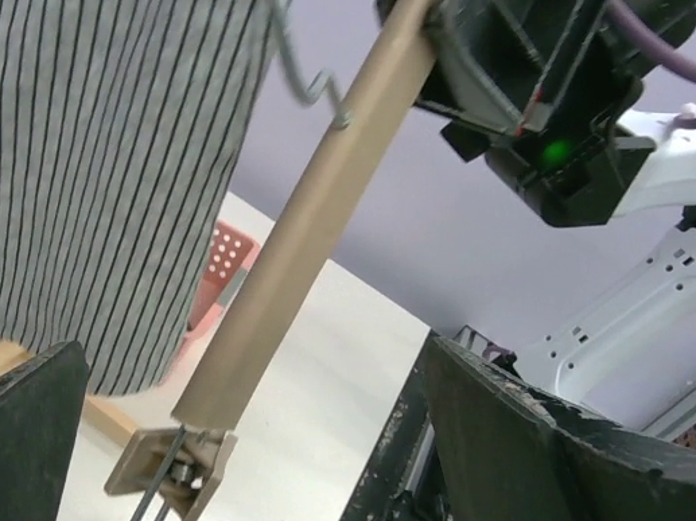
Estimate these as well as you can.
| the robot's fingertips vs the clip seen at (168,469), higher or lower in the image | higher |
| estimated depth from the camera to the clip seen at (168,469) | 0.17 metres |
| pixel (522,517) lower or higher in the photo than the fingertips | lower |
